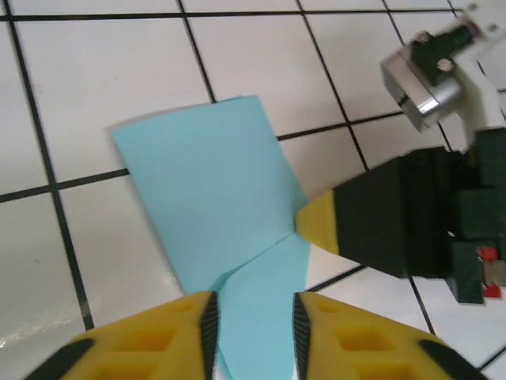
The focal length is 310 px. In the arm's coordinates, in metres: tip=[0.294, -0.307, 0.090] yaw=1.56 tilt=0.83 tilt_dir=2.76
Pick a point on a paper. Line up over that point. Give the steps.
Paper: at (215, 180)
Going straight down, the gripper lands at: (198, 297)
Offset right in the picture ≈ 0.007 m
Offset up in the picture ≈ 0.067 m
Picture right, in the arm's axes = (cos(yaw), sin(yaw)) = (cos(1.56), sin(1.56)) = (0.011, 1.000)
Picture up, in the arm's axes = (-sin(yaw), cos(yaw)) = (-1.000, 0.011)
Move = offset right · picture right + offset up · picture up = 0.007 · (0.011, 1.000) + 0.067 · (-1.000, 0.011) = (-0.067, 0.008) m
New position = tip + move = (0.294, -0.307) + (-0.067, 0.008) = (0.227, -0.299) m
Length of the move = √((-0.067)² + 0.008²) = 0.067 m
Lined up to begin with (within 0.02 m)? 0.067 ≥ 0.02, so no
